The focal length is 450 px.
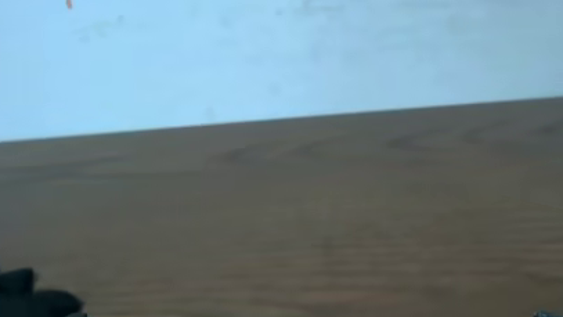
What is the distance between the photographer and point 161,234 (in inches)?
16.16

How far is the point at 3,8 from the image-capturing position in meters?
0.552

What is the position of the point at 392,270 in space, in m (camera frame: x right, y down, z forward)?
(0.088, 0.089, 0.346)

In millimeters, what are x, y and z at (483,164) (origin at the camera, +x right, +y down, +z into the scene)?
(223, 6, 481)

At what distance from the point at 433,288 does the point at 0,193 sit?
0.453 m

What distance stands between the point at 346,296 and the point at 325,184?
0.158 metres

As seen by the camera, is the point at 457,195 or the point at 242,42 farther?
the point at 242,42

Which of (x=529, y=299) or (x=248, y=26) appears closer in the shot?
(x=529, y=299)

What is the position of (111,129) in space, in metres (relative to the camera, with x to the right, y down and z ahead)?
(-0.227, -0.038, 0.621)

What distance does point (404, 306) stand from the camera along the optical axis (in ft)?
1.024

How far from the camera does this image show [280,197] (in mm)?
453

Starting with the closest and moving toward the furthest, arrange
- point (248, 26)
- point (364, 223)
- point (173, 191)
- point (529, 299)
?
point (529, 299) → point (364, 223) → point (173, 191) → point (248, 26)

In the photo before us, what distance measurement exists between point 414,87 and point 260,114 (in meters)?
0.214

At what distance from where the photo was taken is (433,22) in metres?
0.574

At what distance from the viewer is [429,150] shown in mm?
518

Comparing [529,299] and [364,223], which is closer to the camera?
[529,299]

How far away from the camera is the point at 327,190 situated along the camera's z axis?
457 mm

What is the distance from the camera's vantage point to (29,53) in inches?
22.62

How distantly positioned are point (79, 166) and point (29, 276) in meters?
0.199

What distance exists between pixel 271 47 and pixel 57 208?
12.17 inches

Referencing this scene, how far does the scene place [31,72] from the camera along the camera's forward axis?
1.918 feet

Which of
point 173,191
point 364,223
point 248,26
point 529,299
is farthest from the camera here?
point 248,26

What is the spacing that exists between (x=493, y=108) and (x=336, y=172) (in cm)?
28.2
